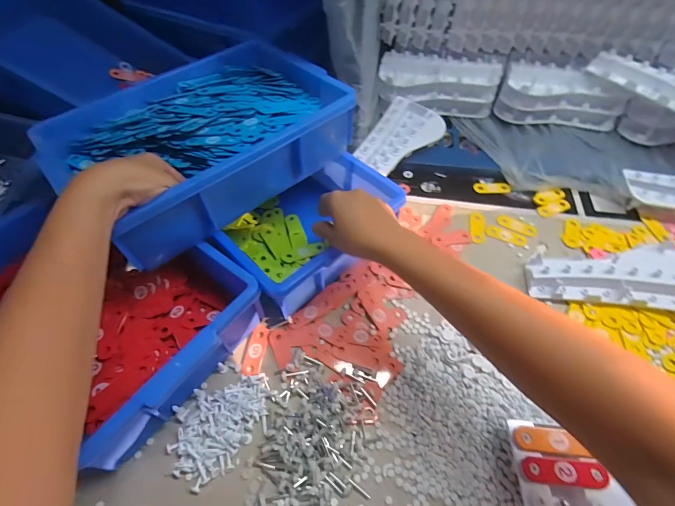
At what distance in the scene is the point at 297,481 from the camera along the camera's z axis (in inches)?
14.64

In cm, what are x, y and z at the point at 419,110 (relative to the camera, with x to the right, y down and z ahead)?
(16.2, -28.0, 68.7)

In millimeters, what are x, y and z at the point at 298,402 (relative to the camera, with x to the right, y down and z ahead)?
(-47, 180, 420)

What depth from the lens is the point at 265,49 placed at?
58.9cm

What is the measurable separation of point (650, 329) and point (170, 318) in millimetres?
647

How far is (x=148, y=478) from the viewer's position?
14.86 inches

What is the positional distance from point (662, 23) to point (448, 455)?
82.6 cm

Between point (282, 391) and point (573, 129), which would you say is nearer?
point (282, 391)

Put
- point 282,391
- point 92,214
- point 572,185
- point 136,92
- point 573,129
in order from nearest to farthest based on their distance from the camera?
point 92,214 < point 282,391 < point 136,92 < point 572,185 < point 573,129

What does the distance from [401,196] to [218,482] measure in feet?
1.36

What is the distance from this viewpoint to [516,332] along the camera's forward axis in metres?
0.27

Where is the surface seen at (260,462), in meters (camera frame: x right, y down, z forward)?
(-0.085, 0.232, 0.387)

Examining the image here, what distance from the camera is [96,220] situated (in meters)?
0.29

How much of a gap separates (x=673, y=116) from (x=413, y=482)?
29.98 inches

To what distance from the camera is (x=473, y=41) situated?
677 mm

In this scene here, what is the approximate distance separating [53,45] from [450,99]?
0.76 metres

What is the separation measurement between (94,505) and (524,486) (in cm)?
43.9

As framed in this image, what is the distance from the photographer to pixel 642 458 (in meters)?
0.22

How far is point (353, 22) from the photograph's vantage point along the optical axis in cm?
47.2

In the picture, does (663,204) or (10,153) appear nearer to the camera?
(663,204)

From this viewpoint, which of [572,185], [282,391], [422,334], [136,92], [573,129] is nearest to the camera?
[282,391]

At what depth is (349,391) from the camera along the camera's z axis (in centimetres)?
42.6

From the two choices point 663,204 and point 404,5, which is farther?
point 404,5
